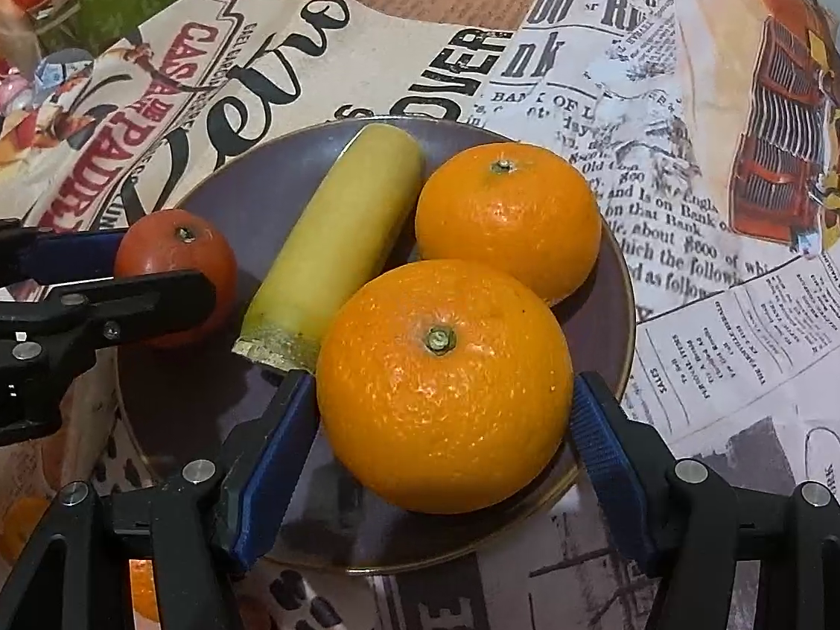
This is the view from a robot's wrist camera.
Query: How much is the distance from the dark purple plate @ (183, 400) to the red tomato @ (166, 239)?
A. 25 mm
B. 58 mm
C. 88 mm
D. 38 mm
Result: B.
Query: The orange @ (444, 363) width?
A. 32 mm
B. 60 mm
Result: B.
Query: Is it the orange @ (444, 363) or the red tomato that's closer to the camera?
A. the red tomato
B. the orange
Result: B.
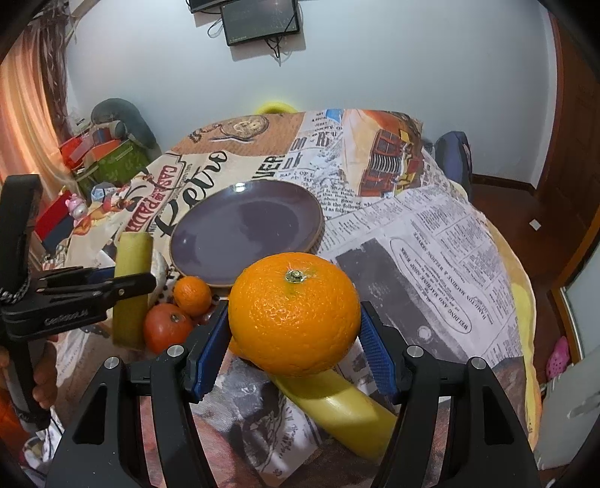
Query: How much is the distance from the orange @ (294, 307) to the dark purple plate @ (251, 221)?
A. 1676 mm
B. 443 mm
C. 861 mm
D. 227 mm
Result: D.
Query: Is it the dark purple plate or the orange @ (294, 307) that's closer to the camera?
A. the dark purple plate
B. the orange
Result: B.
